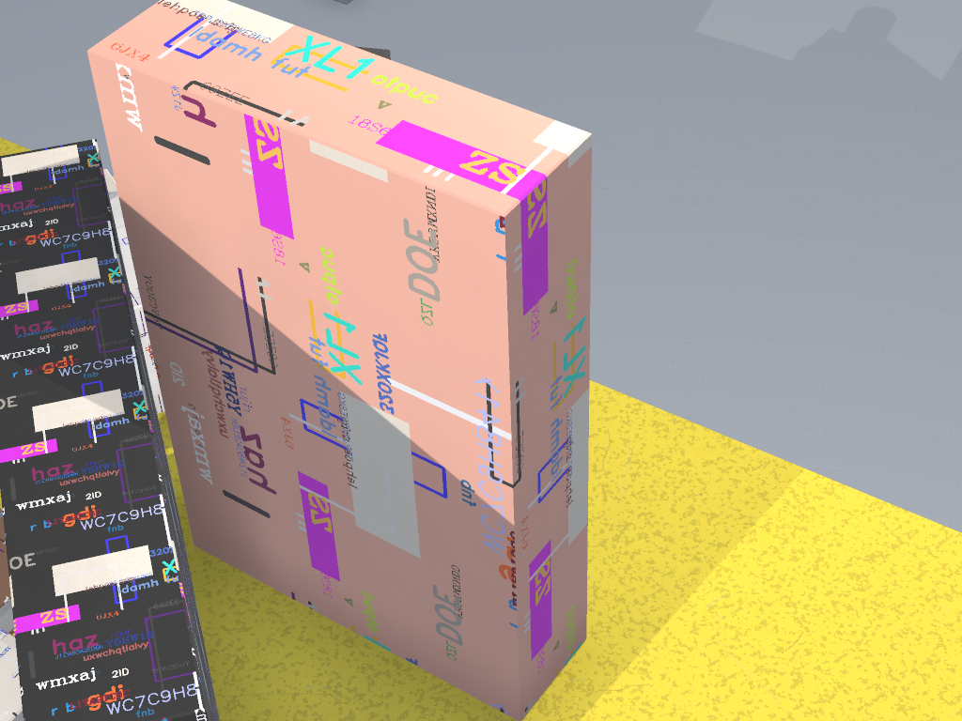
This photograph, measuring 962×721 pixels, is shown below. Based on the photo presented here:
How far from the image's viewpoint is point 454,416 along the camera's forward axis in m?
0.69

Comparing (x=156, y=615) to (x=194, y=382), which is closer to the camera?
(x=156, y=615)

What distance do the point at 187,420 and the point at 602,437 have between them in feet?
0.74

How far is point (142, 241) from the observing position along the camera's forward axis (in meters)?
0.74

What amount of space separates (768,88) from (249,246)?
194.8cm

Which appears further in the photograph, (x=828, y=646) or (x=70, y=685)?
(x=828, y=646)

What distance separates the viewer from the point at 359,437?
2.408ft

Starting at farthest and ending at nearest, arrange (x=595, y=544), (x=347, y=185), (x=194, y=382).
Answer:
1. (x=595, y=544)
2. (x=194, y=382)
3. (x=347, y=185)

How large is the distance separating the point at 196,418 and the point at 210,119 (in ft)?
0.60

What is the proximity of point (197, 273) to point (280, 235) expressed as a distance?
0.06 meters

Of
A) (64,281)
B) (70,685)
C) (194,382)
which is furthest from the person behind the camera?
(194,382)

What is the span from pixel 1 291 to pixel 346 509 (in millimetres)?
178

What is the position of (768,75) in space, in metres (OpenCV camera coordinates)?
(0.412, -0.408, 2.574)

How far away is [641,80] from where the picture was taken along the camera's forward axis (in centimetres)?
257.6

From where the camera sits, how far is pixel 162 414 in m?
0.95

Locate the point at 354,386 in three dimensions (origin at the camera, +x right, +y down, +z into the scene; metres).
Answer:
(-0.050, 0.010, 0.714)

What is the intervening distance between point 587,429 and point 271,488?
0.15m

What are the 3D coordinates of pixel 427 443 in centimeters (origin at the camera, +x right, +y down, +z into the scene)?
(-2.1, 3.3, 70.8)

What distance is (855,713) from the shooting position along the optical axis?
0.79 m

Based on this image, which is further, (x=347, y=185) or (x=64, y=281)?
(x=64, y=281)

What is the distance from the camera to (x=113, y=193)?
37.96 inches

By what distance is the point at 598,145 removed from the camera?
8.086 ft

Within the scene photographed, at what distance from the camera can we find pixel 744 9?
8.864 ft
